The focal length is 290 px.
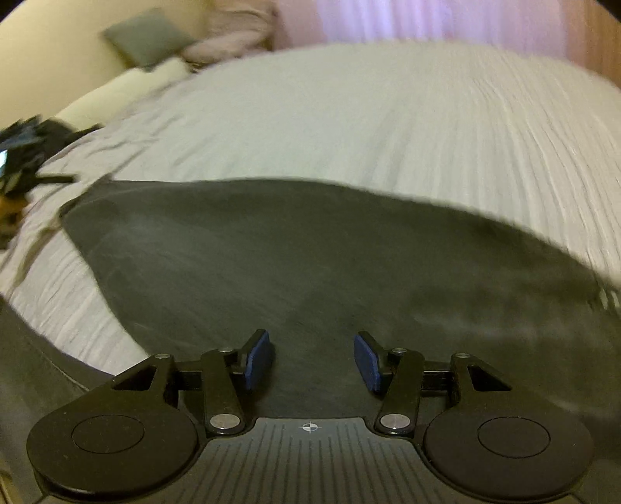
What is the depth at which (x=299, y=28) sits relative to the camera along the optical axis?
1365 mm

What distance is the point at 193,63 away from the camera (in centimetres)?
123.6

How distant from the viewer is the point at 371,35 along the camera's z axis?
4.205ft

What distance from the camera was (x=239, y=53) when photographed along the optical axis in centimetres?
129.2

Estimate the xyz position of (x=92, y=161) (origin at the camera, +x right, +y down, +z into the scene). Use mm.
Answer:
(-570, -287, 563)

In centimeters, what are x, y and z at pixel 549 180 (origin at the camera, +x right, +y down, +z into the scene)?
(27.4, -10.4, 23.3)

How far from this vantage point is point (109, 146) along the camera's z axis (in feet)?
2.006

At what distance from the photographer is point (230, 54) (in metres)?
1.251

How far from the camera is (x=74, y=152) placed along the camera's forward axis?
24.17 inches

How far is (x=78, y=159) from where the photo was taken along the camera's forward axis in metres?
0.581

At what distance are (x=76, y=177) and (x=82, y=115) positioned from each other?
659mm

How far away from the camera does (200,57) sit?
1.210 metres

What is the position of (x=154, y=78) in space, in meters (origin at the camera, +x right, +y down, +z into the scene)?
(-0.796, -0.992, 1.090)

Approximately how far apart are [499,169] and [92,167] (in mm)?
814
